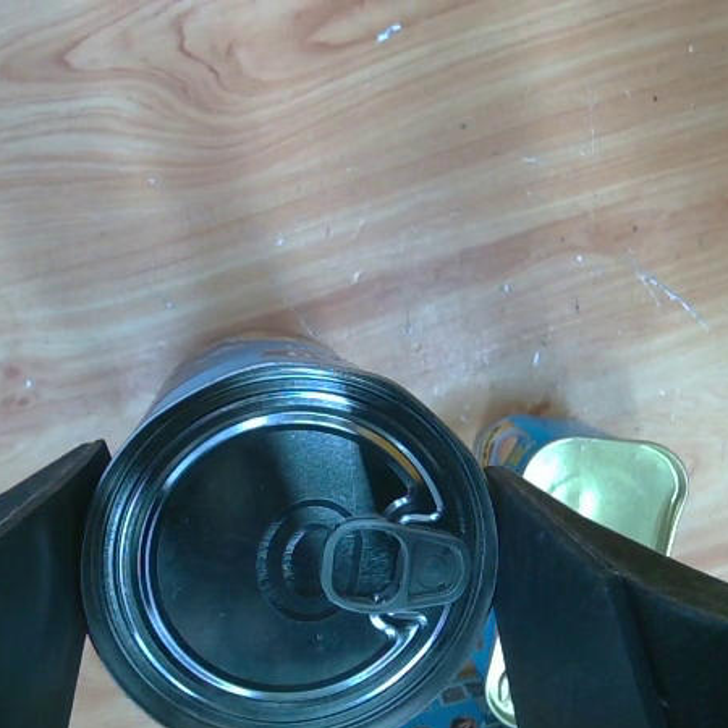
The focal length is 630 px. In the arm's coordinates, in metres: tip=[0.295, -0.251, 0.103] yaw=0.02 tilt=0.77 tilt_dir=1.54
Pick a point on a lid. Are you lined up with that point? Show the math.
Lid: at (288, 578)
Spot straight below the gripper: (301, 472)
Offset right in the image ≈ -0.003 m
Offset up in the image ≈ -0.016 m
Image right, in the arm's axes = (cos(yaw), sin(yaw)) = (cos(0.02), sin(0.02)) = (1.000, 0.020)
Image up, in the arm's axes = (-sin(yaw), cos(yaw)) = (-0.020, 1.000)
Move = offset right × image right + offset up × image up = -0.003 × (1.000, 0.020) + (-0.016) × (-0.020, 1.000) = (-0.003, -0.016) m
Target = tip + move = (0.295, -0.251) + (-0.003, -0.016) = (0.292, -0.267) m
Distance to move = √((-0.003)² + (-0.016)²) = 0.016 m
Lined up (within 0.02 m)? 0.016 < 0.02, so yes
